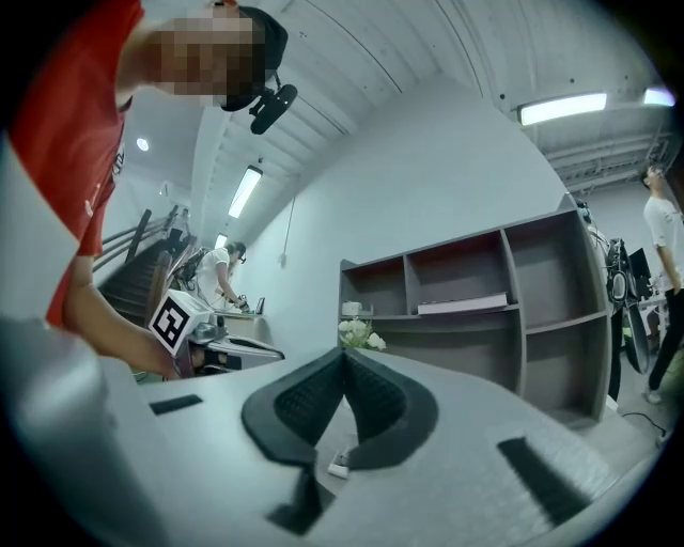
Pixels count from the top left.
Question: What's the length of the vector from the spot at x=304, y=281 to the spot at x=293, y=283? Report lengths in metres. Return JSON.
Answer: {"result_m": 0.17}

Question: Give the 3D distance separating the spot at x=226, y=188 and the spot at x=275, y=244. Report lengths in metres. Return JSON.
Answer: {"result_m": 1.56}

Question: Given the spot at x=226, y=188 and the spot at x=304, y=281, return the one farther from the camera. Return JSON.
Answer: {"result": "spot at x=226, y=188"}

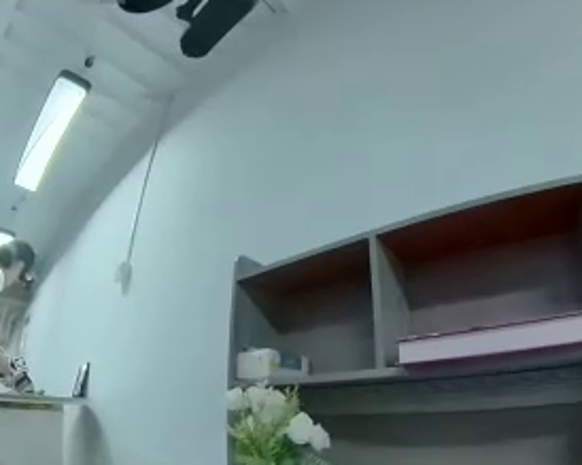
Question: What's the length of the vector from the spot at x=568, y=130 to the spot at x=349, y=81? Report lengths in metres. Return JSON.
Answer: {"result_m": 0.63}

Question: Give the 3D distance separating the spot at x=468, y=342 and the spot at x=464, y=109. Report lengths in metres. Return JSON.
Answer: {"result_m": 0.57}

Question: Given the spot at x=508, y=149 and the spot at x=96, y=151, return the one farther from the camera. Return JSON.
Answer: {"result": "spot at x=96, y=151"}

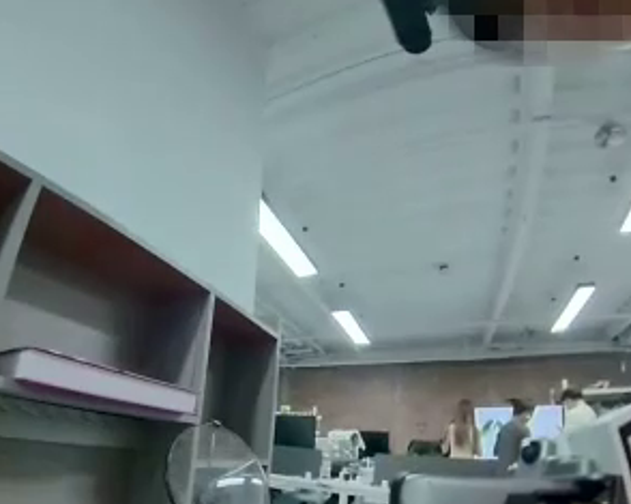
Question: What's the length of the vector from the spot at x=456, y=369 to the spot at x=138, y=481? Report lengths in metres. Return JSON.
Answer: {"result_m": 5.21}

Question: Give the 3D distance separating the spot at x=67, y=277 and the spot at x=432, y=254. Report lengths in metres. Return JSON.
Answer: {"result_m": 3.37}

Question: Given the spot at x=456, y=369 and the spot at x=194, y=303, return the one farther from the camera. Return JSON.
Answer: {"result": "spot at x=456, y=369"}

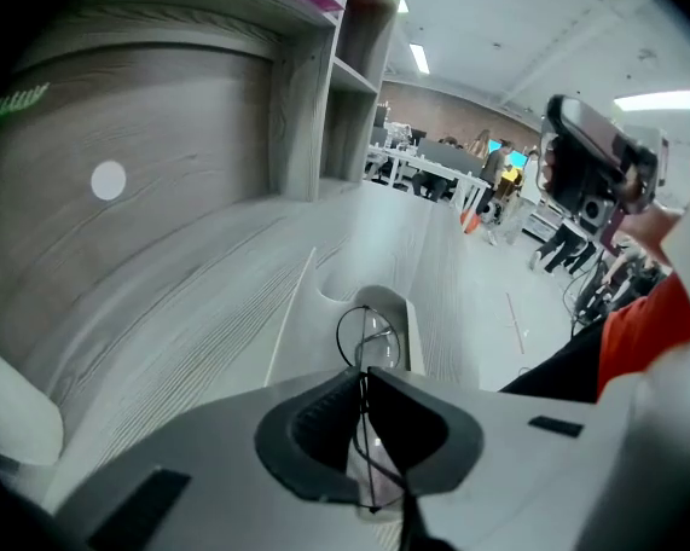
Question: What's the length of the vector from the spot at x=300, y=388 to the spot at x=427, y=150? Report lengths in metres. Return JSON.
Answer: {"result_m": 2.52}

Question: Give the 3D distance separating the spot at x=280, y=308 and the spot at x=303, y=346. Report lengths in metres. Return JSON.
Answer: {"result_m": 0.04}

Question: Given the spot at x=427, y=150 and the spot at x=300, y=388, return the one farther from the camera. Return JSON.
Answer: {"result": "spot at x=427, y=150"}

